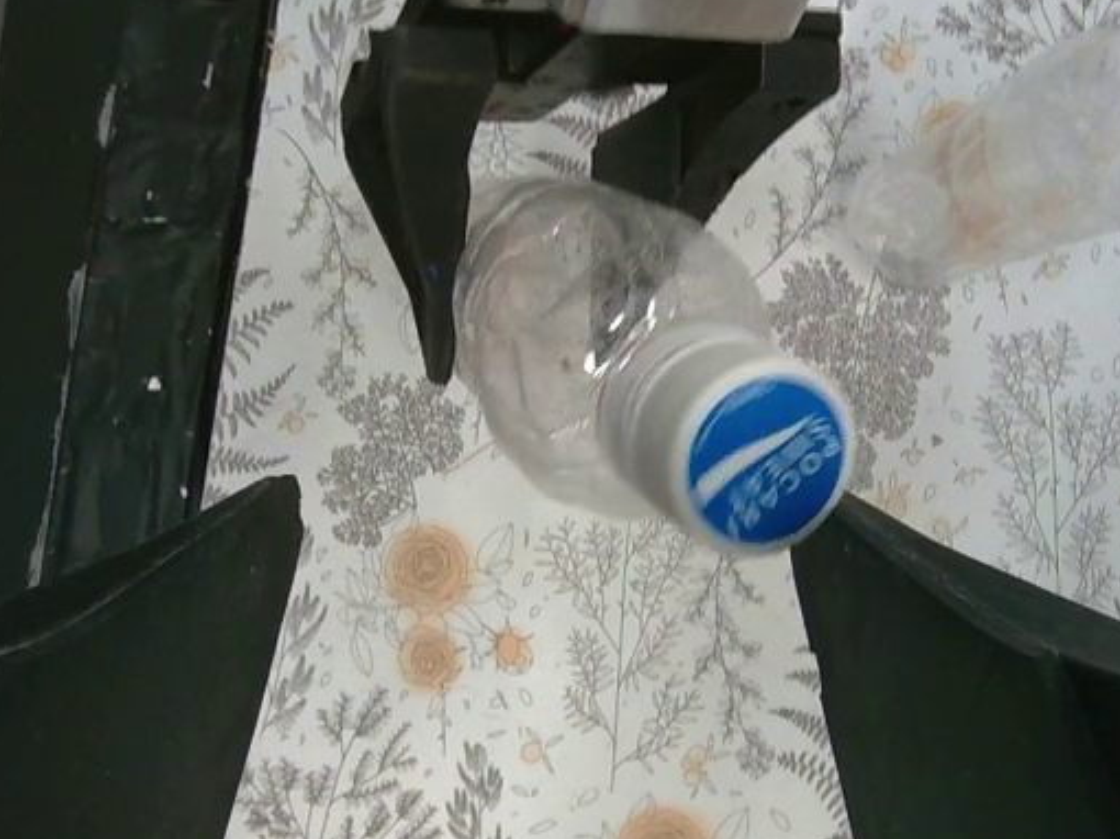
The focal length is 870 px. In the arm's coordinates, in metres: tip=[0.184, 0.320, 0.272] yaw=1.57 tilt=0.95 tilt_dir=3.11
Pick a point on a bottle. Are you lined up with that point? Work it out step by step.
Bottle: pixel (620, 363)
Spot straight below the gripper: (539, 491)
Offset right in the image ~ 0.013 m
Offset up in the image ~ 0.022 m
Image right, in the arm's axes = (cos(yaw), sin(yaw)) = (cos(1.57), sin(1.57)) = (0.001, 1.000)
Image up, in the arm's axes = (-sin(yaw), cos(yaw)) = (-1.000, 0.001)
Move = offset right * image right + offset up * image up = 0.013 * (0.001, 1.000) + 0.022 * (-1.000, 0.001) = (-0.022, 0.013) m
Target = tip + move = (0.184, 0.320) + (-0.022, 0.013) = (0.162, 0.333) m
Distance to move = sqrt((-0.022)**2 + 0.013**2) = 0.026 m
Lined up (within 0.02 m)? 0.026 >= 0.02, so no
